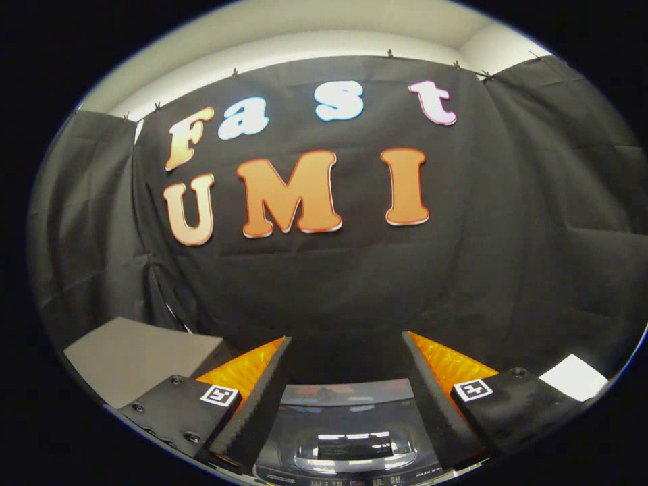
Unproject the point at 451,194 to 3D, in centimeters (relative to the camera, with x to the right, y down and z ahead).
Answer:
(48.3, -22.2, 72.8)

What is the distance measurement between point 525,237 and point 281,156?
110.4 cm

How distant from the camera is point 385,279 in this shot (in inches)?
31.19

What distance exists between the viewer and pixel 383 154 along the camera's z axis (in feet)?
2.438

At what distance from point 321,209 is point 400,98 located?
676mm

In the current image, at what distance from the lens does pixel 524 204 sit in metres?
0.658

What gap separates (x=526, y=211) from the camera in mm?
652

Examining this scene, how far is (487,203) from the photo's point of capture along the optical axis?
0.706 m

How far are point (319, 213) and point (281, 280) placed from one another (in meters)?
0.336

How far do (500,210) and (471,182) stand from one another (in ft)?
0.621

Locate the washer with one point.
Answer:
(347, 433)

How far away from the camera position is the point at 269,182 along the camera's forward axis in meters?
0.797

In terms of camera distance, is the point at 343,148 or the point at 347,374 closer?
the point at 343,148

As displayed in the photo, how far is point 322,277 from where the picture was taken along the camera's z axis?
82.9 centimetres

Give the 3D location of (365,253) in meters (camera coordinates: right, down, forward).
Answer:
(0.150, 0.043, 0.790)

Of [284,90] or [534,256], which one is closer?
[534,256]

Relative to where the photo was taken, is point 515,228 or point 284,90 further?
point 284,90

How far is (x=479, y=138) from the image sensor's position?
27.19 inches
